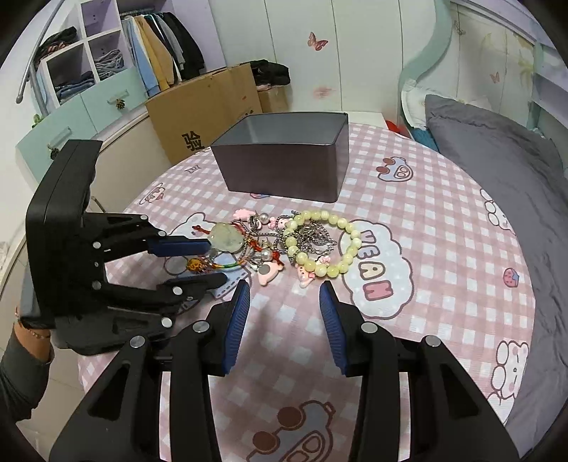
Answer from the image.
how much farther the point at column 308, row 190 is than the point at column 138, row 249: 7.1cm
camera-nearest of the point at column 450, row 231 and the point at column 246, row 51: the point at column 450, row 231
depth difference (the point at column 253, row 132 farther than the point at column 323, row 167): 3.1cm
